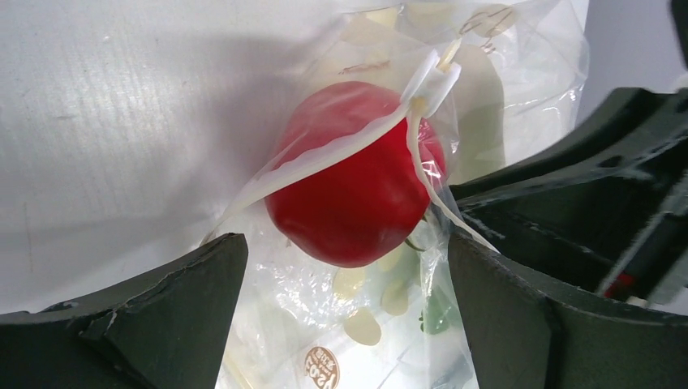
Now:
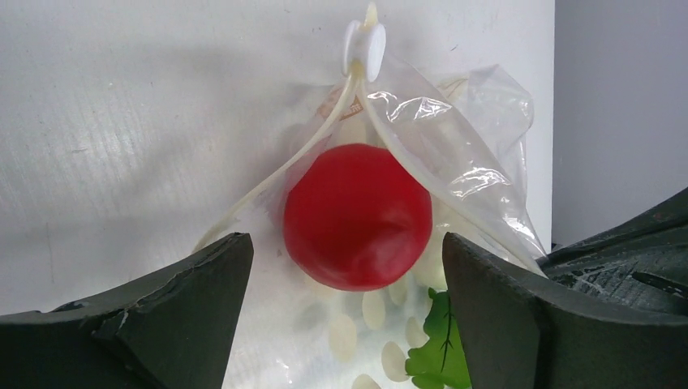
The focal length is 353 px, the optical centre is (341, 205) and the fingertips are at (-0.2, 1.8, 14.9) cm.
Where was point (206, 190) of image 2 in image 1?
[213, 170]
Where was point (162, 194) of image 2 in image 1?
[163, 173]
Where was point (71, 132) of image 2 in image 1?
[57, 94]
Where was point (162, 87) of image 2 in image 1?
[169, 47]
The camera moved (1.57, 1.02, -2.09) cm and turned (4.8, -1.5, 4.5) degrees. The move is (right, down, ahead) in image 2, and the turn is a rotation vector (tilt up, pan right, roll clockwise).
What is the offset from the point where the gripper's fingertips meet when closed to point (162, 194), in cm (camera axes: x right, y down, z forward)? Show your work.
Same point in image 1: (163, 173)
Lens distortion: small
Without the rotation = (163, 173) rotated by (-4.8, 1.5, -4.5) degrees = (174, 216)
Parallax in y = 216 - 194 = 22 px
Pixels from centre = 216 - 205 = 11 px
Depth = (focal length * move down - pixels from centre * move ahead) / parallax = (353 * 1.02 - 11 * (-2.09)) / 22 = (360.06 - (-22.99)) / 22 = 383.05 / 22 = 17.4 cm
Right of the camera = (x - centre x) * depth / focal length = (162 - 341) * 17.4 / 353 = -8.8 cm
Down from the camera = (y - centre y) * depth / focal length = (194 - 205) * 17.4 / 353 = -0.5 cm
From the fingertips = (right, down, depth) - fingertips = (-8.8, -0.5, 17.4) - (-0.2, 1.8, 14.9) = (-8.6, -2.3, 2.5) cm
If I closed now, would that point be between the fingertips? no
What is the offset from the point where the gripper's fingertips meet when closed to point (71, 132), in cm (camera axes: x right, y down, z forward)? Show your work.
Same point in image 1: (57, 94)
Lens distortion: small
Without the rotation = (57, 94) rotated by (-4.8, 1.5, -4.5) degrees = (71, 149)
Parallax in y = 149 - 132 = 17 px
Pixels from centre = 149 - 205 = -56 px
Depth = (focal length * move down - pixels from centre * move ahead) / parallax = (353 * 1.02 - (-56) * (-2.09)) / 17 = (360.06 - 117.04) / 17 = 243.02 / 17 = 14.3 cm
Right of the camera = (x - centre x) * depth / focal length = (71 - 341) * 14.3 / 353 = -10.9 cm
Down from the camera = (y - centre y) * depth / focal length = (132 - 205) * 14.3 / 353 = -3.0 cm
From the fingertips = (right, down, depth) - fingertips = (-10.9, -3.0, 14.3) - (-0.2, 1.8, 14.9) = (-10.7, -4.8, -0.6) cm
If I closed now, would that point be between the fingertips? no
